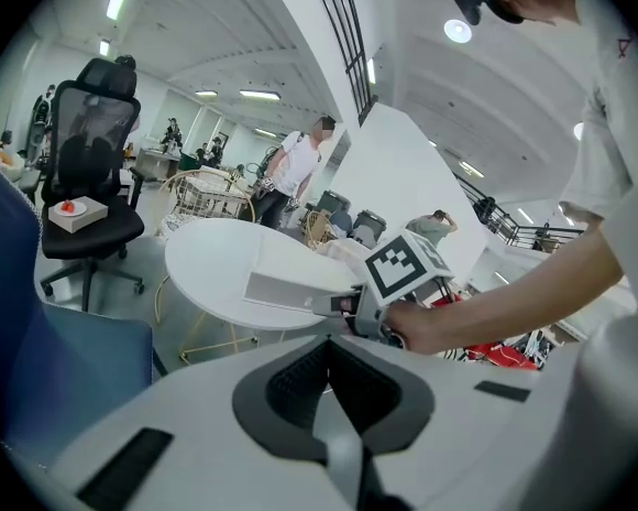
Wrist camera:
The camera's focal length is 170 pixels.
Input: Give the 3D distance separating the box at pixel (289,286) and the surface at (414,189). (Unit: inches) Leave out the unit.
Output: 153.4
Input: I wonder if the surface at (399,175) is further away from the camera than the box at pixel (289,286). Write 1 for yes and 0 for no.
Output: 1
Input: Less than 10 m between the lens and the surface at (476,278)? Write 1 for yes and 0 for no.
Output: 1
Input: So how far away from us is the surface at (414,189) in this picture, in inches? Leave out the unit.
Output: 125.5
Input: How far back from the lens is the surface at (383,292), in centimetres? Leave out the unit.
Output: 16.0
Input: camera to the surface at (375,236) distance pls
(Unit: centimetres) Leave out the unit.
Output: 305.2
